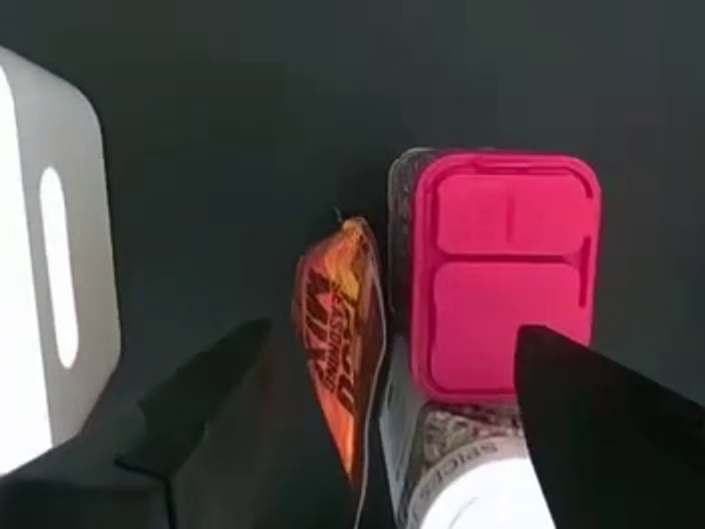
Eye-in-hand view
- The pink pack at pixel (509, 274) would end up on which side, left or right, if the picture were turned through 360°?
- Right
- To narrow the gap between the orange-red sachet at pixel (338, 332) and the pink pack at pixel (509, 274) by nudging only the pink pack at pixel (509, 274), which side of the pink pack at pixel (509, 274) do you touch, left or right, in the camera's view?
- Right
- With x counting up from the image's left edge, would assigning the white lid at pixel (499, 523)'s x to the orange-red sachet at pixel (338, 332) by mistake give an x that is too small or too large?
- Too large
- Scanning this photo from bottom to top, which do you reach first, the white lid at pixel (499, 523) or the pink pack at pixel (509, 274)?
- The white lid
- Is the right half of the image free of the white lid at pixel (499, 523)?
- No
